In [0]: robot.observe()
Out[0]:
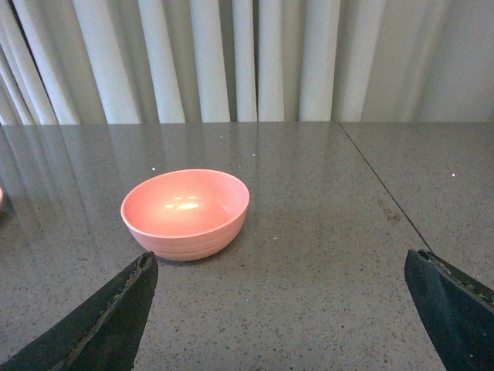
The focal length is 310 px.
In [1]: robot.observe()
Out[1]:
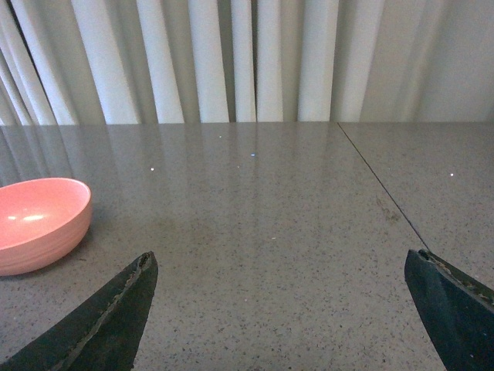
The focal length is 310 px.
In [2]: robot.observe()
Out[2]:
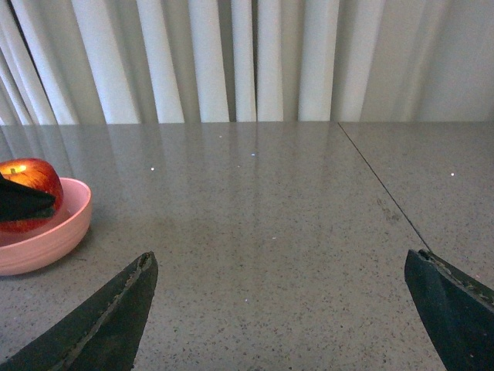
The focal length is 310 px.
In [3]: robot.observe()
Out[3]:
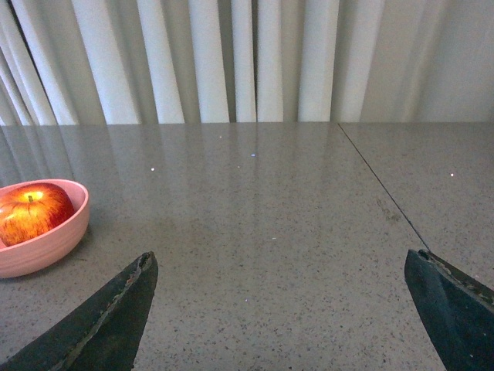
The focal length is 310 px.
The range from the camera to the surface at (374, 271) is 313 millimetres.
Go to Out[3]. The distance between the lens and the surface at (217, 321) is 265 millimetres.
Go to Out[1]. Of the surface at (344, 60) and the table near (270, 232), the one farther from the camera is the surface at (344, 60).
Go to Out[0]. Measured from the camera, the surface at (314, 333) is 254 millimetres away.
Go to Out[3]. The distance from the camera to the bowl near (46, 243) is 292 millimetres.
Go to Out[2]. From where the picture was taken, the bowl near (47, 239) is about 291 millimetres away.
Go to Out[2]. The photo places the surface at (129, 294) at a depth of 79 millimetres.
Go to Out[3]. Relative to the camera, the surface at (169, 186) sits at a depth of 469 millimetres.
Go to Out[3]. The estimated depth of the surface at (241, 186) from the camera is 466 millimetres.
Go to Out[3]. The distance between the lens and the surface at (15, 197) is 330 millimetres.
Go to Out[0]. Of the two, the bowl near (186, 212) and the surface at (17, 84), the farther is the surface at (17, 84).
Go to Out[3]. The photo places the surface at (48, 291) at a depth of 295 millimetres.
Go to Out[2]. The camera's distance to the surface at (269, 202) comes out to 425 millimetres.
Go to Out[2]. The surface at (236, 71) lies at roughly 666 millimetres from the camera.
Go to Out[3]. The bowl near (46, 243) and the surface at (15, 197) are 82 millimetres apart.
